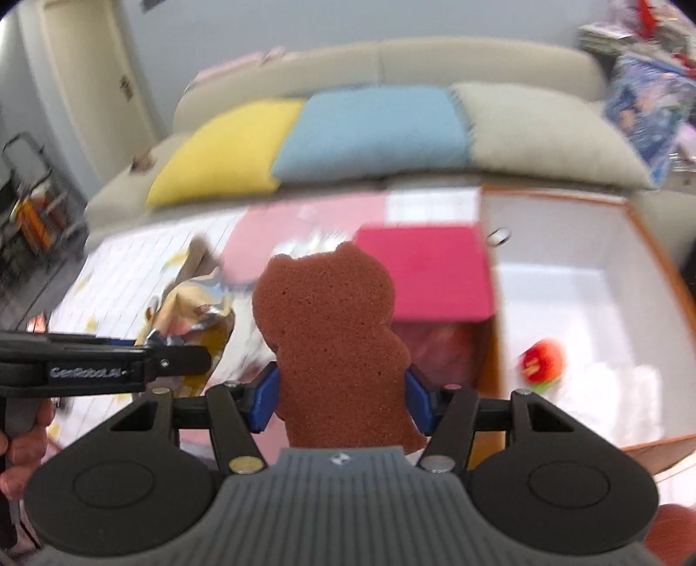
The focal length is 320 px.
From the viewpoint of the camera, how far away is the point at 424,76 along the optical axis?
99.5 cm

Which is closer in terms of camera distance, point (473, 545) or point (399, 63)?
point (473, 545)

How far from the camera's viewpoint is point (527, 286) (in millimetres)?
367

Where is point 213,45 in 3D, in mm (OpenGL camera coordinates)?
(-630, 1190, -1136)

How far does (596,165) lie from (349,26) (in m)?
1.142

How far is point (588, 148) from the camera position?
0.464 metres

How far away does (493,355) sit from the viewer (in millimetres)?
205

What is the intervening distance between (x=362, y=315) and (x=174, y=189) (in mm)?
790

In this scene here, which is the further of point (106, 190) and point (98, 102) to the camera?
point (98, 102)

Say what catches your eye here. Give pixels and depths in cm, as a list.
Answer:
- brown bear-shaped sponge (330, 330): 13.4 cm
- wipes pack (195, 314): 17.0 cm
- red ball (542, 361): 26.0 cm
- pink box (430, 274): 25.4 cm

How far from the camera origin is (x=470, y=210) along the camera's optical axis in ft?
1.636

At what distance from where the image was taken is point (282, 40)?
111.2 centimetres

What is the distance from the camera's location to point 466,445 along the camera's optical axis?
0.062 metres

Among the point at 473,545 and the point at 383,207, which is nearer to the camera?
the point at 473,545

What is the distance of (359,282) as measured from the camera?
0.465 ft

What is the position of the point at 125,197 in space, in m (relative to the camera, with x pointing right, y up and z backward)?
(-0.721, 0.314, -0.862)

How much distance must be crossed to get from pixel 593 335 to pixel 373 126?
55.3cm

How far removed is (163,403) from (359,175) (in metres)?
0.625
